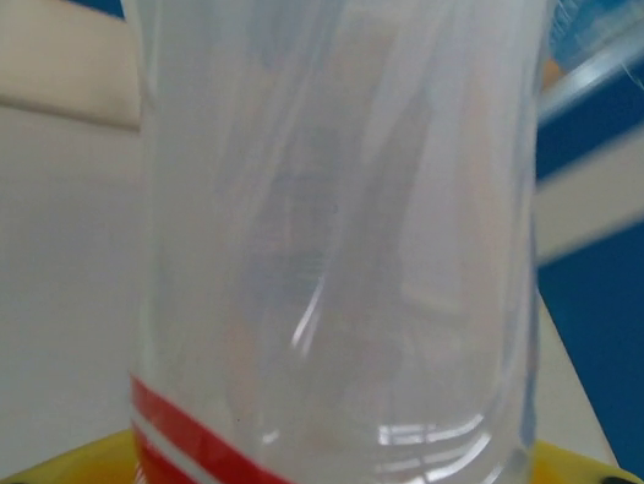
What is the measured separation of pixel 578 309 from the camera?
0.75 m

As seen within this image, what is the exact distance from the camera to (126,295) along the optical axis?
1.517 feet

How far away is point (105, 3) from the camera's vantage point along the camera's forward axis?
1.394 feet

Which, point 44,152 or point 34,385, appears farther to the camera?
point 44,152

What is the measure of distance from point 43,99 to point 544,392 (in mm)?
813

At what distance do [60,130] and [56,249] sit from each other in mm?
142

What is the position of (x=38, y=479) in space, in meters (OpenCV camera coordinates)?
(-0.039, 0.033, 0.064)

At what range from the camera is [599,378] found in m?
0.73

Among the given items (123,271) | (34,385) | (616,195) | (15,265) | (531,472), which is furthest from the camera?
(616,195)

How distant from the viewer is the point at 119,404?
0.41m

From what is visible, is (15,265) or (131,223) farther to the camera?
(131,223)

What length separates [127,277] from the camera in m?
0.47

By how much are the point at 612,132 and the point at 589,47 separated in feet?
0.43

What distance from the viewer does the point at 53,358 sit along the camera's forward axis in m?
0.39

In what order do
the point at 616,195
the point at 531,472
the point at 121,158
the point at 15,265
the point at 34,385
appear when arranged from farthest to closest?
the point at 616,195 > the point at 121,158 > the point at 15,265 > the point at 34,385 > the point at 531,472

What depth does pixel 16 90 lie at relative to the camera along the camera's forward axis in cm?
47.6

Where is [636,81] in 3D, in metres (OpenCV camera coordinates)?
(0.452, -0.231, 0.709)

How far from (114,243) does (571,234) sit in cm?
66.5

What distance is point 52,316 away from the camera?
40.8cm

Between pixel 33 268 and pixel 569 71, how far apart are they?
0.77 meters

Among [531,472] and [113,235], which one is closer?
[531,472]

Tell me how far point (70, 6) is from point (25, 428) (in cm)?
35.7

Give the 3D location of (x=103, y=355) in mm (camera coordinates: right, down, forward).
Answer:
(-197, 102, 422)
